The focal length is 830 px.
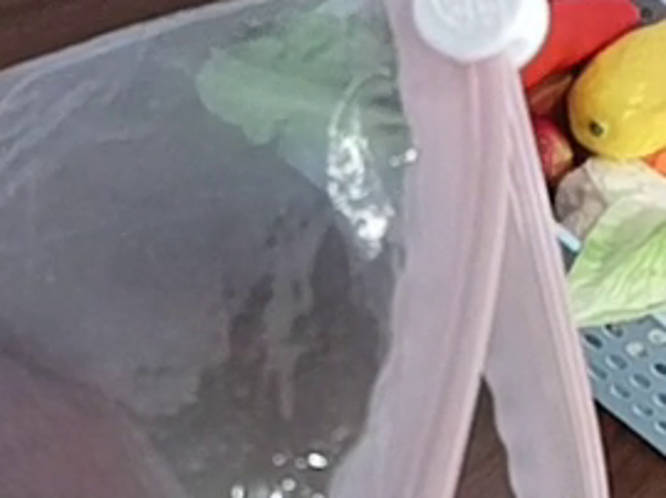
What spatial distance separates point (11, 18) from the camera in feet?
1.255

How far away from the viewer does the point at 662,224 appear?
31.4 cm

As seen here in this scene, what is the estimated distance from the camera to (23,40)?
0.379 metres

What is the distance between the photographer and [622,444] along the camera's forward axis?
1.251 ft

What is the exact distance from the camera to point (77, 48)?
0.387 meters

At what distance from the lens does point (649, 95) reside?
35.1cm
